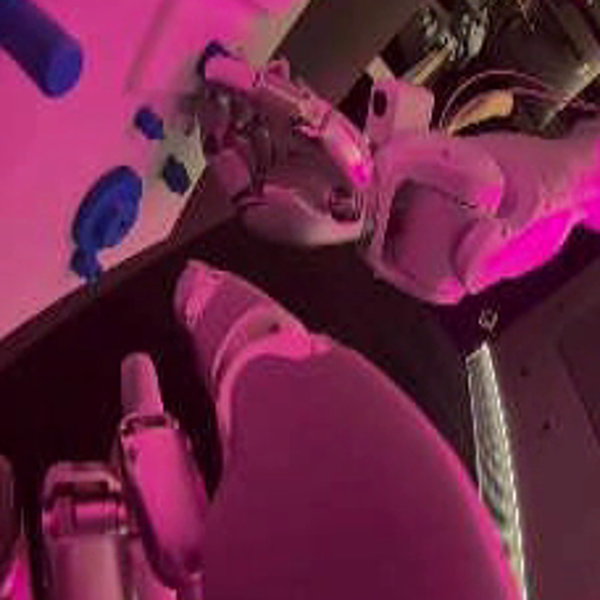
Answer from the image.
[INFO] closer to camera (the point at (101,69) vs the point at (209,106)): the point at (101,69)
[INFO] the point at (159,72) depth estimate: 19.1 cm
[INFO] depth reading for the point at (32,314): 23.6 cm
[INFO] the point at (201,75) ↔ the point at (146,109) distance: 4.4 cm
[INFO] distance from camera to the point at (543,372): 199.1 cm
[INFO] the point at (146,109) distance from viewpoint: 21.5 cm
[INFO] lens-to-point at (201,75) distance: 23.3 cm
